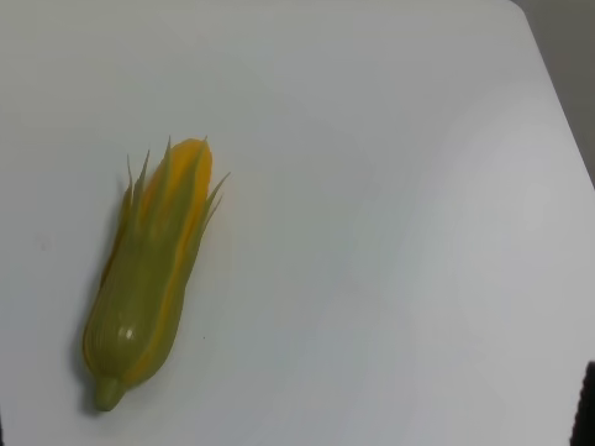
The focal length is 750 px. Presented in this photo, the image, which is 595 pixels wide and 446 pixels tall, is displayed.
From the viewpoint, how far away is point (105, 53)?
62.1 cm

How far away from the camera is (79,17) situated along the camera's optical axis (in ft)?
2.13

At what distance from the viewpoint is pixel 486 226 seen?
1.764 ft

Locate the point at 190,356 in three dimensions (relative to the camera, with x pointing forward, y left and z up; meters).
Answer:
(0.441, 0.063, -0.079)

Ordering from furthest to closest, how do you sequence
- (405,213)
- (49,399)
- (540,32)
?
(540,32)
(405,213)
(49,399)

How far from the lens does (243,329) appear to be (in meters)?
0.46

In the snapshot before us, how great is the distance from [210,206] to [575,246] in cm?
25.6

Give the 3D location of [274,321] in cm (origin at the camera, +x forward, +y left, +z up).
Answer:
(46.4, 1.4, -6.1)

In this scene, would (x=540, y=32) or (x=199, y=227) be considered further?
(x=540, y=32)

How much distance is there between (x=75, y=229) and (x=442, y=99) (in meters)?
0.32

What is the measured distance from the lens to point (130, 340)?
1.297ft

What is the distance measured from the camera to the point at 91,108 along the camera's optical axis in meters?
0.57

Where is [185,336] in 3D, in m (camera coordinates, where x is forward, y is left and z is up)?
(0.450, 0.067, -0.068)

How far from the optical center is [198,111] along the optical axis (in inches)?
23.06

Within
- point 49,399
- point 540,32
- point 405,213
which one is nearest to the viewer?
point 49,399

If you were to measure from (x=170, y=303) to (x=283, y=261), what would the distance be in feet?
0.32

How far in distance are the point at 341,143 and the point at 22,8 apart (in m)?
0.31

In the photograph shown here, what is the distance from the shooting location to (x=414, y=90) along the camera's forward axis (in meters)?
0.63

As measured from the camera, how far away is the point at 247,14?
26.77 inches

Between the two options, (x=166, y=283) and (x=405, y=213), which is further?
(x=405, y=213)

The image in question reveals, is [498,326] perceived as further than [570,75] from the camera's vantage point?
No

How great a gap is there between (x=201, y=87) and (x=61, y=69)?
0.11 metres

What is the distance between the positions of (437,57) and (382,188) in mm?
176
